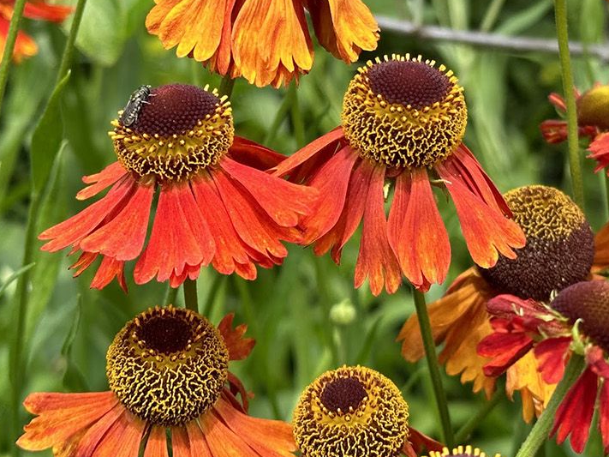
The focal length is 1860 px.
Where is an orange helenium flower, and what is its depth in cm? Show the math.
Location: (182, 196)
Edge pixels: (38, 237), (302, 187)
Size in the image = √((302 - 38)² + (237 - 187)²) = 269 px
Physical size ≈ 4.5 cm
Depth = focal length × physical size / size in the image = 1860 × 4.5 / 269 = 31.1 cm
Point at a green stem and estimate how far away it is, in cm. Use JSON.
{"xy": [8, 50], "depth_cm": 31.3}
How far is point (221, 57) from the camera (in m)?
0.317
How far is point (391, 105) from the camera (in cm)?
31.4
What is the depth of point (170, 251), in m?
0.301
